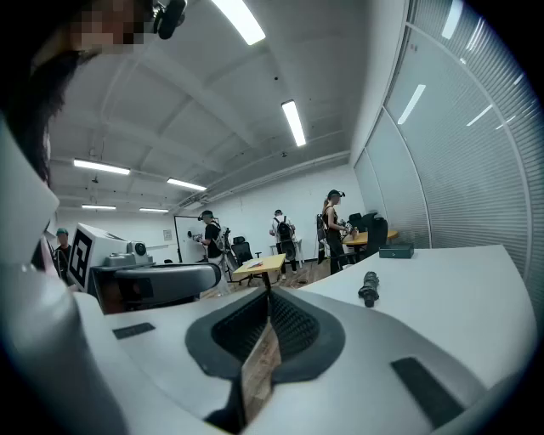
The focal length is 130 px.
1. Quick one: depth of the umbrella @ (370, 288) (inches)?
About 15.8 in.
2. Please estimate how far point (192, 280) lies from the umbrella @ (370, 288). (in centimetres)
approx 59.5 cm
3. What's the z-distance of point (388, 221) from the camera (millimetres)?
1763 mm, roughly.
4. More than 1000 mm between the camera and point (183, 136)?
Yep
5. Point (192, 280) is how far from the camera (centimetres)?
It's about 9.8 cm away.
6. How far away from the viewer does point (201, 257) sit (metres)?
I'd estimate 2.089 m.
